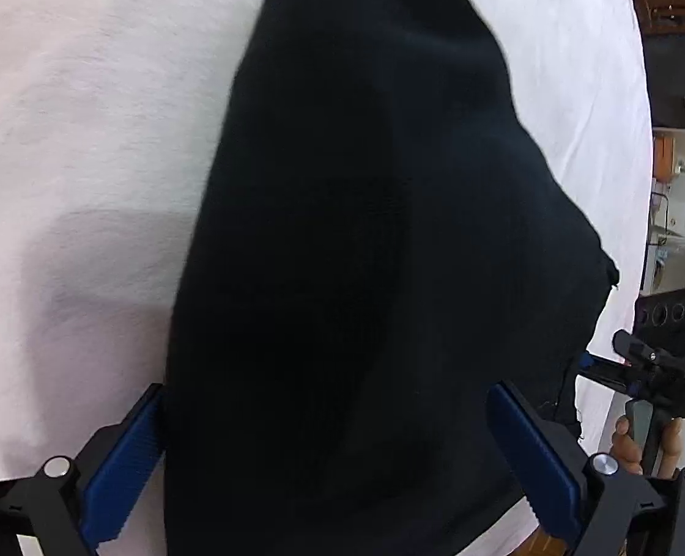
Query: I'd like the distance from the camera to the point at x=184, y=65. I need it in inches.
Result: 3.3 inches
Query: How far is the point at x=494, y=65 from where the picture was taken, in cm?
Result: 17.8 centimeters
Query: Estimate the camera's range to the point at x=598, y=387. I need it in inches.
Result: 20.2 inches
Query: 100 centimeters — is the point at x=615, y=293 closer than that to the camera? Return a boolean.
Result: true
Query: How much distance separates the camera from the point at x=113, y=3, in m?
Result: 0.067 meters
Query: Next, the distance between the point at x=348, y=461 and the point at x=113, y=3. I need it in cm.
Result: 18.5 centimeters
